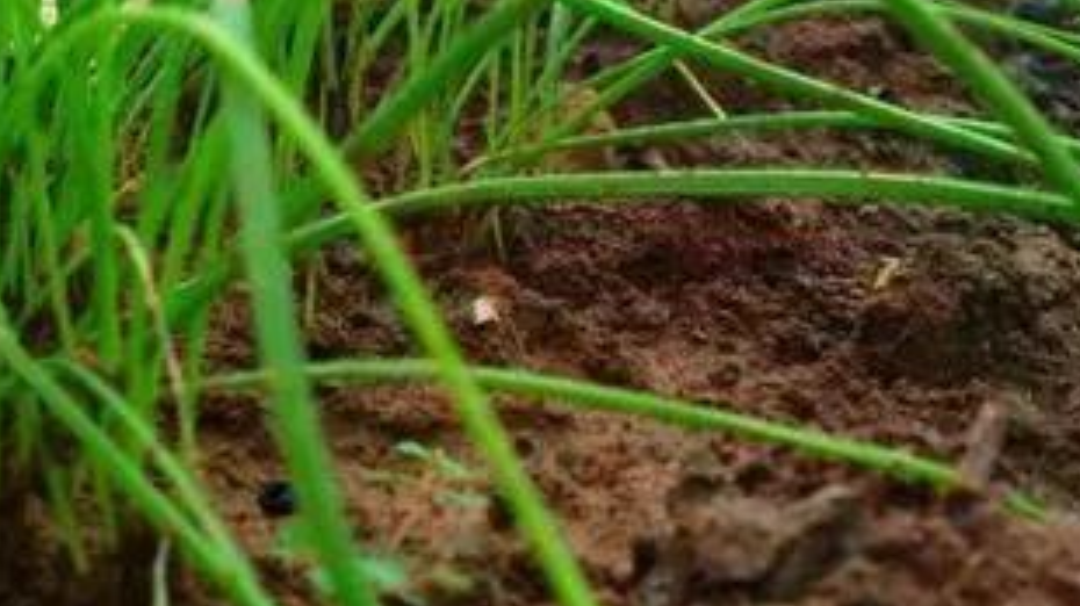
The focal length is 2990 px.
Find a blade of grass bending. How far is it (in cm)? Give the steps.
Pixel: (649, 409)
Edge pixels: (203, 381), (1039, 506)
Apparent size = √((1039 − 203)² + (506 − 381)²) = 845 px
Real size ≈ 12.4 cm
Depth = focal length × real size ÷ apparent size = 2990 × 12.4 ÷ 845 = 43.9 cm
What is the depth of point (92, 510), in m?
0.467
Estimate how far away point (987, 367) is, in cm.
56.1
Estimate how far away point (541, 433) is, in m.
0.514
